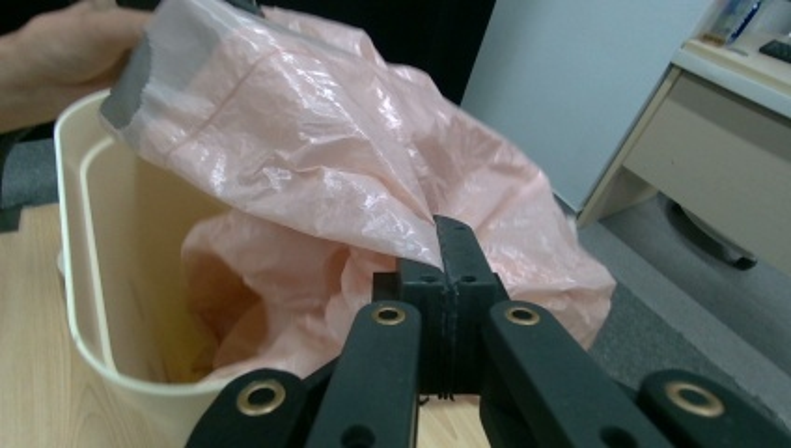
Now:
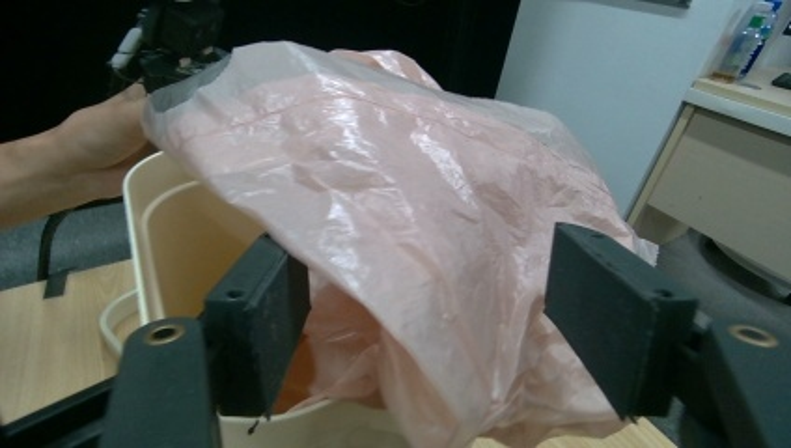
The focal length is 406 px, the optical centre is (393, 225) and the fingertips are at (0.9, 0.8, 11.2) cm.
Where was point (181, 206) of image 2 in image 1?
[127, 157]
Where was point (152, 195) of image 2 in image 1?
[94, 139]
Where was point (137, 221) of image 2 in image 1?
[70, 166]
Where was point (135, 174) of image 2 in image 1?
[70, 117]
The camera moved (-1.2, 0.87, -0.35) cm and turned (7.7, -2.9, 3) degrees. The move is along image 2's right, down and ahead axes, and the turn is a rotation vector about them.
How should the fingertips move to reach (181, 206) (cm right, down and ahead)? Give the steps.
Match in image 1: (127, 157)
Lens distortion: small, but there's too little parallax to triangulate reliably
Depth by eye ≈ 22.3 cm
Right of the camera = (x − centre x) × depth ÷ focal length = (181 − 393) × 22.3 ÷ 406 = -11.6 cm
Down from the camera = (y − centre y) × depth ÷ focal length = (206 − 225) × 22.3 ÷ 406 = -1.0 cm
Offset = (right, down, depth) − fingertips = (-11.6, -1.0, 22.3) − (0.9, 0.8, 11.2) = (-12.5, -1.8, 11.1) cm
Is that point where the fingertips would close? no
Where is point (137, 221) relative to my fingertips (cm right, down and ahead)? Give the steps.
Match in image 1: (70, 166)
Lens distortion: small
Corrected for the turn = (70, 166) rotated by (-7.7, 2.9, -3) degrees = (103, 238)
Disparity in x = 103 − 137 = -34 px
Pixels from centre = 103 − 393 = -290 px
Depth = (focal length × move right − pixels from centre × move ahead) ÷ disparity = (406 × (-1.2) − (-290) × (-0.35)) ÷ (-34) = (-487.2 − 101.5) ÷ (-34) = -588.7 ÷ (-34) = 17.3 cm
Right of the camera = (x − centre x) × depth ÷ focal length = (137 − 393) × 17.3 ÷ 406 = -10.9 cm
Down from the camera = (y − centre y) × depth ÷ focal length = (221 − 225) × 17.3 ÷ 406 = -0.2 cm
Offset = (right, down, depth) − fingertips = (-10.9, -0.2, 17.3) − (0.9, 0.8, 11.2) = (-11.8, -1.0, 6.1) cm
Is that point where the fingertips would close? no
